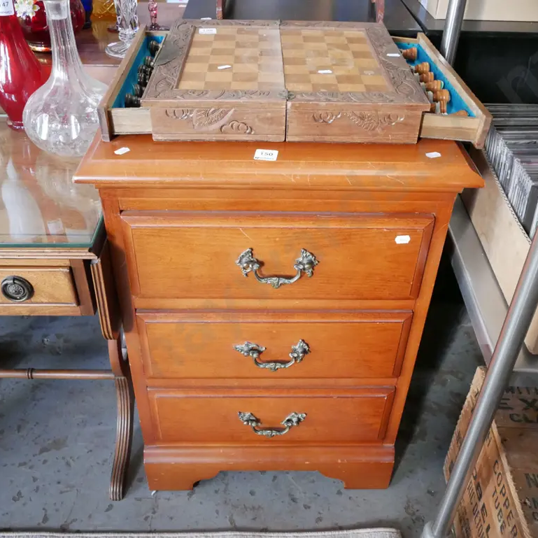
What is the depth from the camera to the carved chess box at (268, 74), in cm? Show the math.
Edges: (143, 96), (428, 99)
Actual size across the view ≈ 43.3 cm
Size in the image = √((428 - 143)² + (99 - 96)²) = 285 px
Focal length ≈ 620 px
Depth = focal length · actual size / size in the image = 620 · 43.3 / 285 = 94.2 cm
